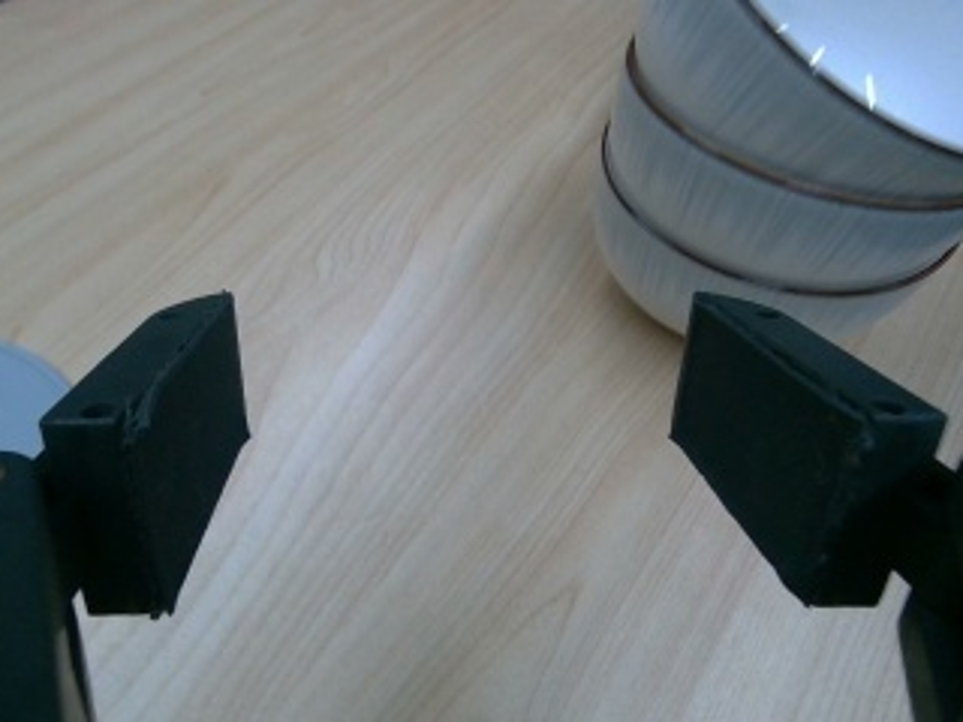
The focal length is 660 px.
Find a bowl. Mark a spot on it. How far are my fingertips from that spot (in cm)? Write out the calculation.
Where the fingertips would meet: at (453, 332), depth ≈ 10.8 cm
Bowl: at (789, 236), depth ≈ 17.4 cm
Forward = object depth - fingertip depth = 17.4 - 10.8 = 6.6 cm
Right of the fingertips ≈ 9.3 cm
Down from the fingertips ≈ -2.9 cm
Distance = √(forward² + right² + down²) = √(6.6² + 9.3² + (-2.9)²) = 11.8 cm
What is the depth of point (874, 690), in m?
0.186
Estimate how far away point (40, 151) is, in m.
0.330
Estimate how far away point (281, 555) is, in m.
0.210
